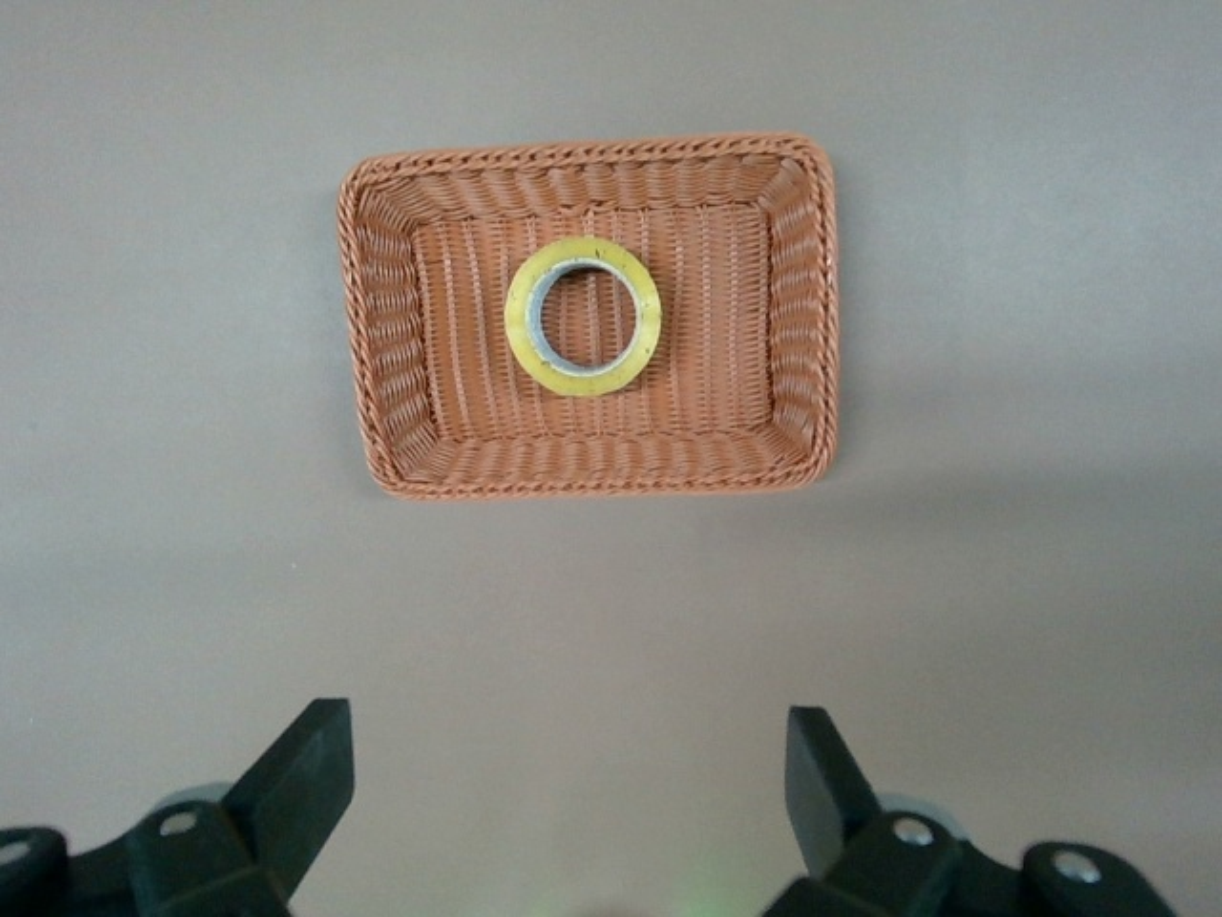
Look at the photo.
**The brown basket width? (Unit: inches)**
9.6

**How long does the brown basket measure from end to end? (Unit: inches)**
13.5

